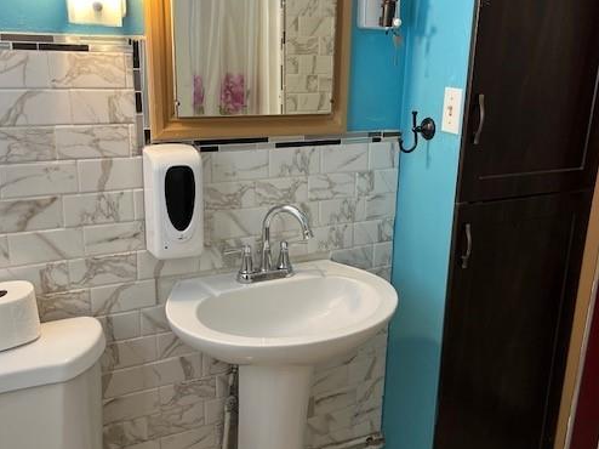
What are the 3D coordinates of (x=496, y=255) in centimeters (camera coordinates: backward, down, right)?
(-165, 9, 57)

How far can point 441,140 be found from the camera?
5.17 ft

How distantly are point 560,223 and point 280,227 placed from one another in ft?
2.83

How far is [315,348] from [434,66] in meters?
0.84

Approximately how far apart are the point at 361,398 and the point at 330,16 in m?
1.24

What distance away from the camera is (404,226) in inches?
70.6

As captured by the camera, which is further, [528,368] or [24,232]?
[528,368]

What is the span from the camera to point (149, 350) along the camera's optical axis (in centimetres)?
161

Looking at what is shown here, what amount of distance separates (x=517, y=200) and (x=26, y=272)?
1314 millimetres

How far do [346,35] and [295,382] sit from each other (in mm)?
958

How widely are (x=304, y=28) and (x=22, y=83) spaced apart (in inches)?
28.1

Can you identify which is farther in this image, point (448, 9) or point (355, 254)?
point (355, 254)

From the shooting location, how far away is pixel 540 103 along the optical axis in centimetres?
158

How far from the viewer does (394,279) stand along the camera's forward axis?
1.87m

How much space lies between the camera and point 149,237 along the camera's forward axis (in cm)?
149

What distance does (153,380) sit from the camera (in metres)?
1.64

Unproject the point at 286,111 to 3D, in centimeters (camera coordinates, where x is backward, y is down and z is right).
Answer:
(-160, -32, -3)

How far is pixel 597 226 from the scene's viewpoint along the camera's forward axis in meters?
1.76

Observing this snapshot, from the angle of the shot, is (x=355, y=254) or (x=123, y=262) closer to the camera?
(x=123, y=262)

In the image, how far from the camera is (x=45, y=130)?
136cm

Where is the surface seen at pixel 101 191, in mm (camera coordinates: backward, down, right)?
(-1449, -83, -489)
